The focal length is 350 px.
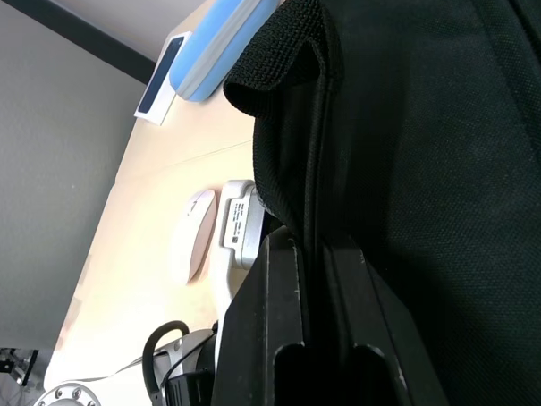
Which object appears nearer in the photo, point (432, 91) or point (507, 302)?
point (507, 302)

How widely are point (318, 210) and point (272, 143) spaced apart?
0.022m

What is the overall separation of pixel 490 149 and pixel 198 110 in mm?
462

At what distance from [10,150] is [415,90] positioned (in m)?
0.763

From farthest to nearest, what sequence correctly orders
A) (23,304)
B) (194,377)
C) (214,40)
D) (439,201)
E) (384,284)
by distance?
(23,304)
(214,40)
(194,377)
(439,201)
(384,284)

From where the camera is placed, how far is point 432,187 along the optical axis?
0.330 ft

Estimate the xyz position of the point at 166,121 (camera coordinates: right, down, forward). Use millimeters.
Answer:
(-181, -142, 605)

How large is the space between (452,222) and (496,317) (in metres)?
0.025

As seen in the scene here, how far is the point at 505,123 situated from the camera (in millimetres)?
101

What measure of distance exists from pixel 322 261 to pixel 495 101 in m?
0.078

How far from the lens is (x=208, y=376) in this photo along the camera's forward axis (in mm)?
173

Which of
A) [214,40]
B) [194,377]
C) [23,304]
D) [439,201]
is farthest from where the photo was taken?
[23,304]

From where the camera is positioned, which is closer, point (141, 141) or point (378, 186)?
point (378, 186)

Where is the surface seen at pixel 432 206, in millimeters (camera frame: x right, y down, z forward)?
(45, 1, 99)

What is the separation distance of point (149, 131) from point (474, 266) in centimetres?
65.0

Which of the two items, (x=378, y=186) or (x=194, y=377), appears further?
(x=194, y=377)

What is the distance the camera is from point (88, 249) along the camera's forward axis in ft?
2.362

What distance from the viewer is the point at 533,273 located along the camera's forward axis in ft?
0.269

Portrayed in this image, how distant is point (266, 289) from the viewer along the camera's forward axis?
6.7 cm

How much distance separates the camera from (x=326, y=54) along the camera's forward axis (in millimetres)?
80

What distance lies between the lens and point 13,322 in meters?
0.634

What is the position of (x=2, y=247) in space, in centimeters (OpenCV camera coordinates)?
(-49.5, 8.2, 63.1)

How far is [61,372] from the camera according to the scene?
1.739ft
